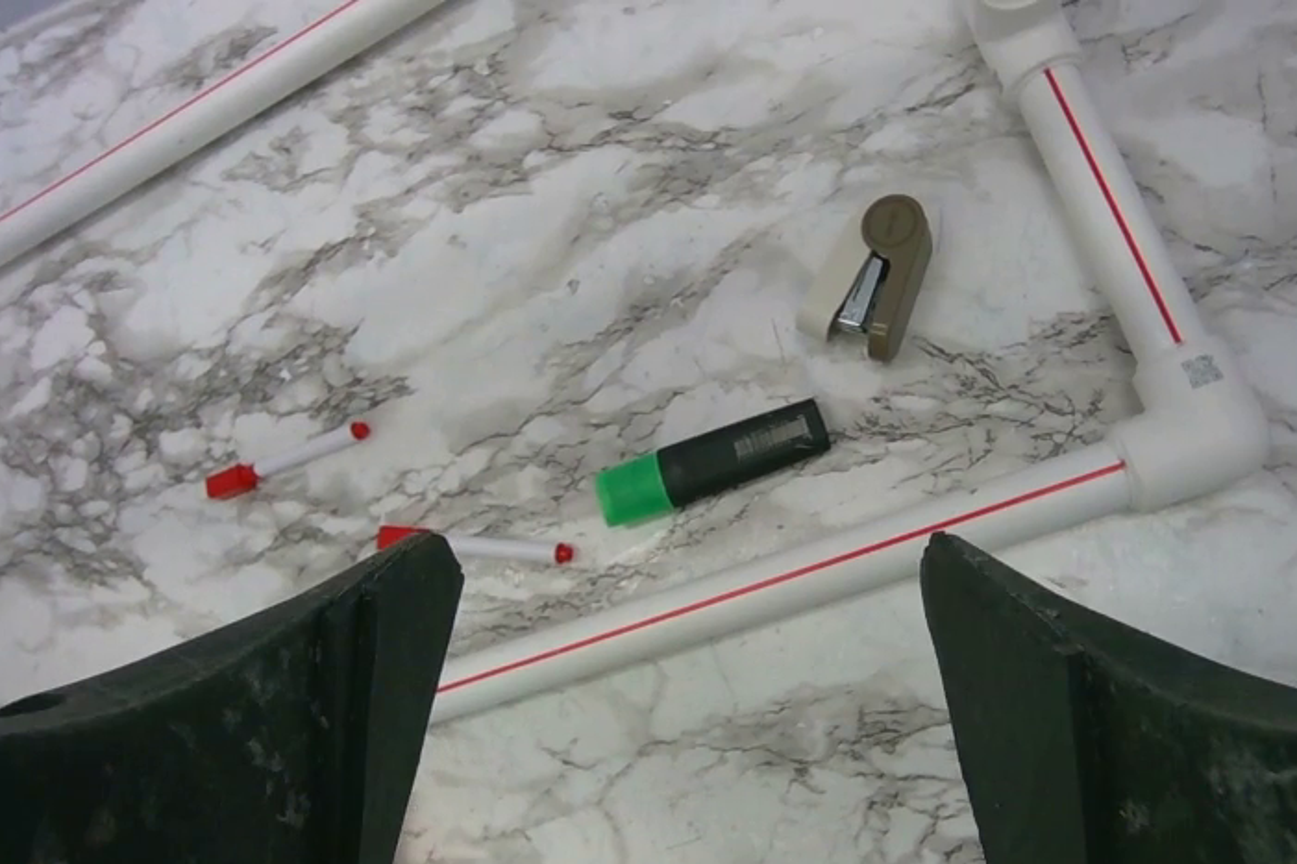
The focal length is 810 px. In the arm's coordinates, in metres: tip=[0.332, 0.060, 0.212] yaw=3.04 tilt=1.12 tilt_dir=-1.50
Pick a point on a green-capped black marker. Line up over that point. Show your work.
Green-capped black marker: pixel (735, 454)
Spot straight below the gripper: (856, 591)
Error right in the image ≈ -0.048 m
Error up in the image ≈ 0.058 m
Image right, in the arm's axes = (cos(yaw), sin(yaw)) = (cos(3.04), sin(3.04)) = (-0.995, 0.101)
Image up, in the arm's axes = (-sin(yaw), cos(yaw)) = (-0.101, -0.995)
Move = error right × image right + error up × image up = -0.048 × (-0.995, 0.101) + 0.058 × (-0.101, -0.995) = (0.042, -0.063) m
New position = tip + move = (0.332, 0.060) + (0.042, -0.063) = (0.374, -0.003) m
Distance to move = √(0.042² + (-0.063)²) = 0.076 m
Lined up before moving (within 0.02 m)? 0.076 ≥ 0.02, so no
